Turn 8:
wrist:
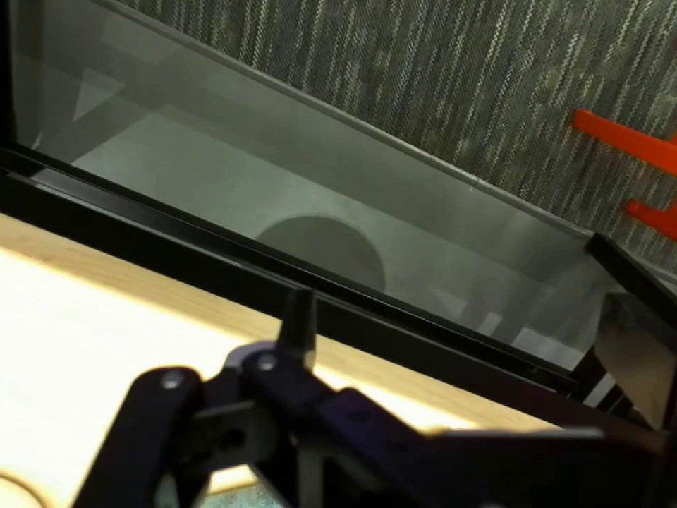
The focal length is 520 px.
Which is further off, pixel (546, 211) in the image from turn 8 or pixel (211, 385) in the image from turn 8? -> Pixel (546, 211) in the image from turn 8.
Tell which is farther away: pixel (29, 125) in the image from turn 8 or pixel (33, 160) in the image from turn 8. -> Pixel (29, 125) in the image from turn 8.
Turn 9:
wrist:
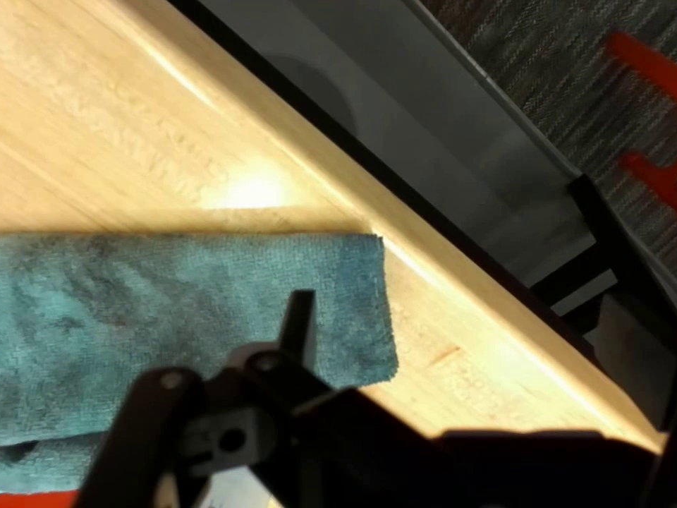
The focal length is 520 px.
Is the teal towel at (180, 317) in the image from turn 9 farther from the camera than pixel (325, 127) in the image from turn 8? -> Nope.
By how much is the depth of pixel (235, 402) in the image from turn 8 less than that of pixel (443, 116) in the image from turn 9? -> 108 cm.
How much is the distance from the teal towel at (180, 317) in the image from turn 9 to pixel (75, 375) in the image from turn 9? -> Around 6 cm.
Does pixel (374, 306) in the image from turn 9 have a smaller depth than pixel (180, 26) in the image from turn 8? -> Yep.
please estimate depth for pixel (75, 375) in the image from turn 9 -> Around 26 cm.
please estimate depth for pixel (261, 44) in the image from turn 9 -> Around 117 cm.
